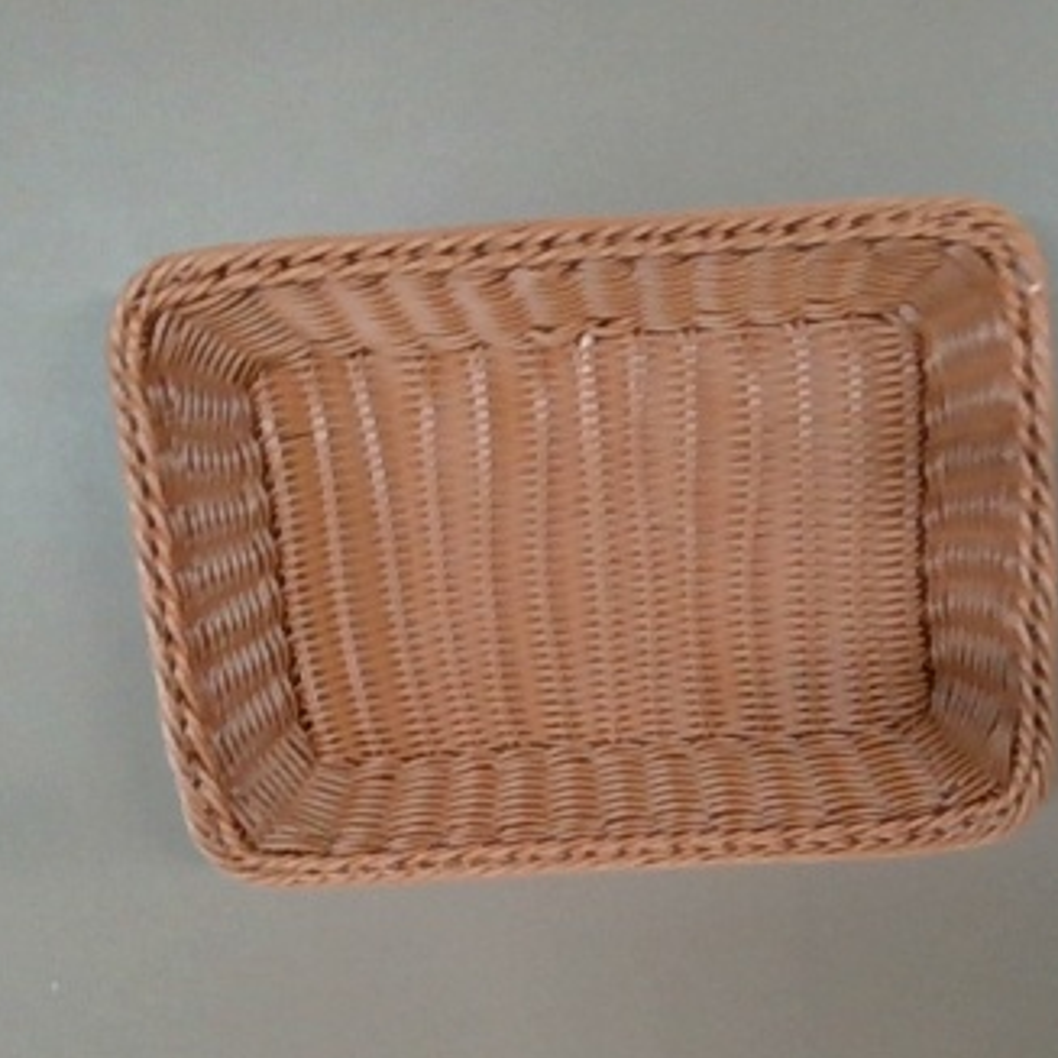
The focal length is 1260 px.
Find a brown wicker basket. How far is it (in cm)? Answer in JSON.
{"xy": [574, 541], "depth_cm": 53.0}
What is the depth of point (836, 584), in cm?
53.1
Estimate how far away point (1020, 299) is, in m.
0.452
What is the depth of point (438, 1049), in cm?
58.6
